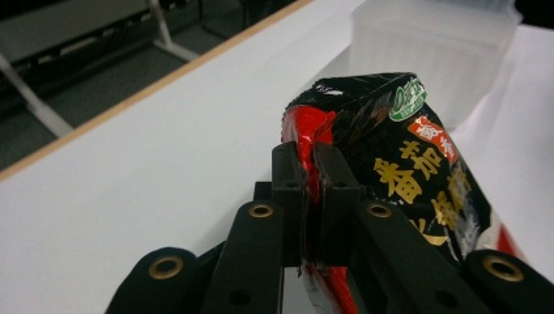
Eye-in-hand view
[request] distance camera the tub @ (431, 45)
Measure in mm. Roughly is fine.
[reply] 244 mm.
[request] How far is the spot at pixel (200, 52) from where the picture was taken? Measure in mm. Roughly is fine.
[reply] 1735 mm.
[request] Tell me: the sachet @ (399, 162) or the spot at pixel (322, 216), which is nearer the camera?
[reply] The spot at pixel (322, 216).
